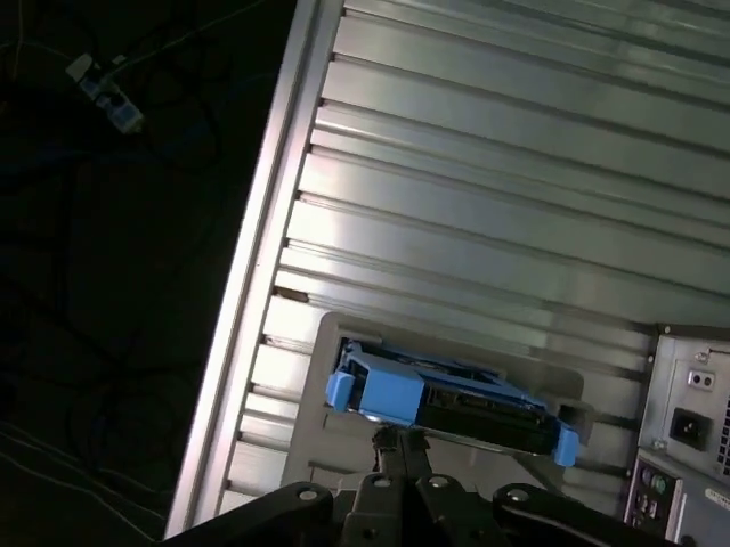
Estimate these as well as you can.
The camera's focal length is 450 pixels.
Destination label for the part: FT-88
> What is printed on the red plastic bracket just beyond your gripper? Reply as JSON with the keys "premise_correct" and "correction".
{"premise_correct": false, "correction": "The plastic bracket just beyond the gripper is blue, not red."}
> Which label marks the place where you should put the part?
FT-88
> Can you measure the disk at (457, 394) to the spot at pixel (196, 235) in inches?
43.0 inches
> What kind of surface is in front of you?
It is a shiny, silver metal surface with long parallel grooves.
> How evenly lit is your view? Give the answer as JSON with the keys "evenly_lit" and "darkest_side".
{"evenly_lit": false, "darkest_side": "left"}
